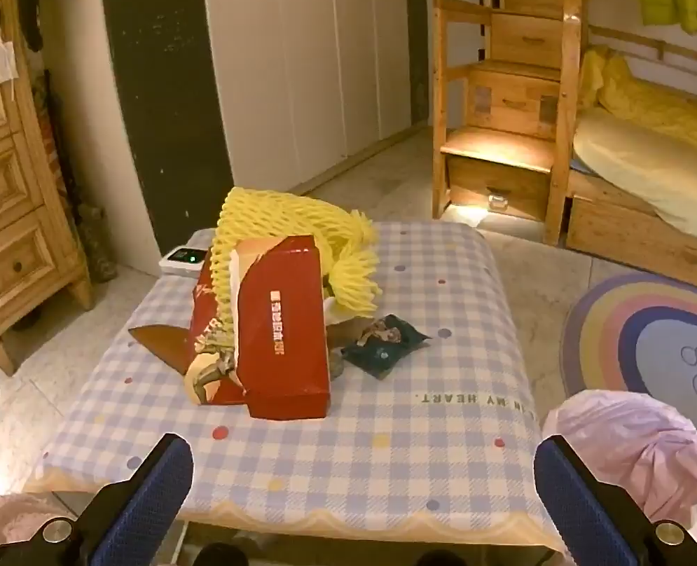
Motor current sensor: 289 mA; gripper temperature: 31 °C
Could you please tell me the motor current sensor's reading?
The motor current sensor reads 289 mA.
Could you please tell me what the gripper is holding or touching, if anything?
The gripper is not holding or touching anything.
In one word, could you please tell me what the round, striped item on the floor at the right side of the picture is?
Rug
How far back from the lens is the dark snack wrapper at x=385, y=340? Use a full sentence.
The camera is separated from the dark snack wrapper at x=385, y=340 by 16.0 inches.
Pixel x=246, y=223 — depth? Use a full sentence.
Pixel x=246, y=223 appears at a camera distance of 14.9 inches.
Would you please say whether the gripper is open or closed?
The gripper is open.
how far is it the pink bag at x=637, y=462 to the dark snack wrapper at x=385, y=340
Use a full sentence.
The pink bag at x=637, y=462 and the dark snack wrapper at x=385, y=340 are 18.6 inches apart.
